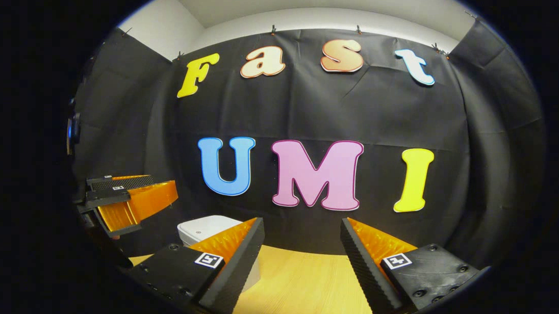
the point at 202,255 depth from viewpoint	7.0 cm
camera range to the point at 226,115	72.7 cm
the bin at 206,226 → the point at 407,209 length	82.2 cm
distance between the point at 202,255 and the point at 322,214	66.6 cm
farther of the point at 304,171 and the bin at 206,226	the point at 304,171
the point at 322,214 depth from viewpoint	65.3 cm
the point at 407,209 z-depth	52.3 cm
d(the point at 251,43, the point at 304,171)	84.6 cm
